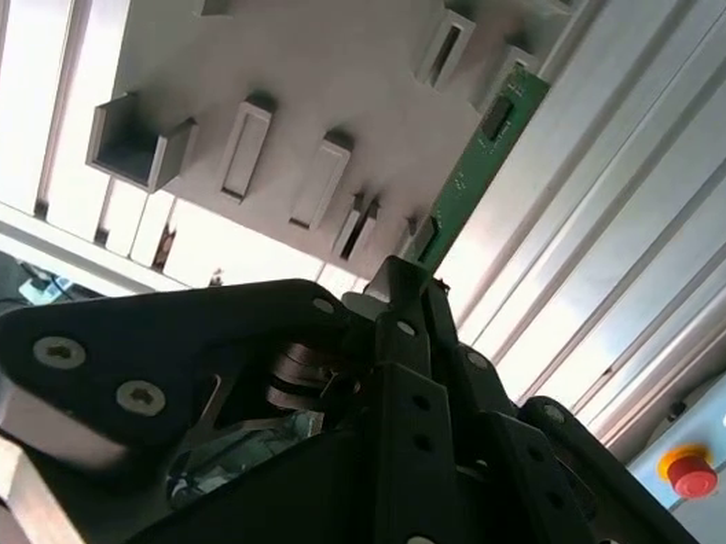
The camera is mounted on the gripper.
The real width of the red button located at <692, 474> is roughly 2.8 cm.
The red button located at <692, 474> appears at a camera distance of 36.3 cm.
